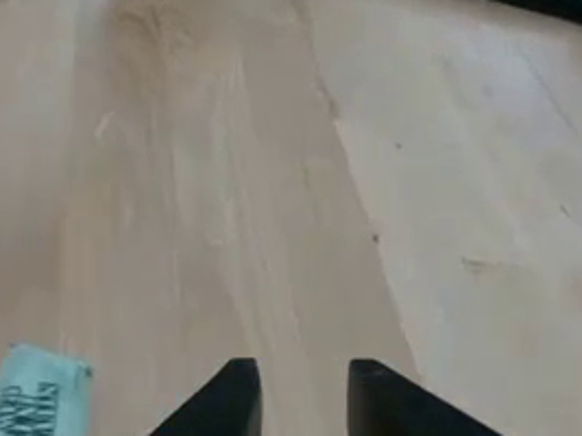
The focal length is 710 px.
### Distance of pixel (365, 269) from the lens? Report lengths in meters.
0.315 m

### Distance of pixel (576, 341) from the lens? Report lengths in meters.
0.331 m

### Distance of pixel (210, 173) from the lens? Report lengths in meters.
0.325 m

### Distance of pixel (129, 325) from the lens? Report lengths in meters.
0.248 m

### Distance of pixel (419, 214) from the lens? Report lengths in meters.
0.358 m

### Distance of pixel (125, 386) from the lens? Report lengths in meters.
0.230 m

